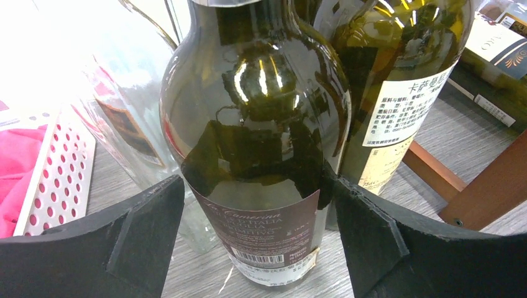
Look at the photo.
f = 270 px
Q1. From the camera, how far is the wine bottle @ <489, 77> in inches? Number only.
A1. 11.7

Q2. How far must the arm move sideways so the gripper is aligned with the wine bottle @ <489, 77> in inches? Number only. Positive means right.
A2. +10.0

